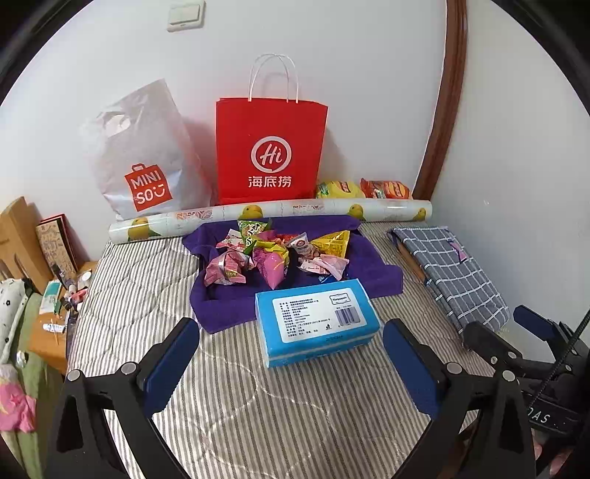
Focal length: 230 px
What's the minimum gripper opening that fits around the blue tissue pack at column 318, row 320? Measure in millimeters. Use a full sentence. Measured across, the blue tissue pack at column 318, row 320 comes to 97 millimeters.
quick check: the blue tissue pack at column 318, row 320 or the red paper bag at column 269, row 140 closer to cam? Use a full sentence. In this photo, of the blue tissue pack at column 318, row 320 and the red paper bag at column 269, row 140, the one closer to the camera is the blue tissue pack.
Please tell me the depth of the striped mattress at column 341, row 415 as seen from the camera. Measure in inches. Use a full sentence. From where the picture was taken, the striped mattress at column 341, row 415 is about 9.2 inches away.
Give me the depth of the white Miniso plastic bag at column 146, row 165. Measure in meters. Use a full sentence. The white Miniso plastic bag at column 146, row 165 lies at roughly 0.347 meters from the camera.
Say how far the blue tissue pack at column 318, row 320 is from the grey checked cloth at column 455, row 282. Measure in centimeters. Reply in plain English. Straight-line distance, the blue tissue pack at column 318, row 320 to the grey checked cloth at column 455, row 282: 35.2 centimeters.
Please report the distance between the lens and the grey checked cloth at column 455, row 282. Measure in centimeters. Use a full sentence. The camera is separated from the grey checked cloth at column 455, row 282 by 40.1 centimeters.
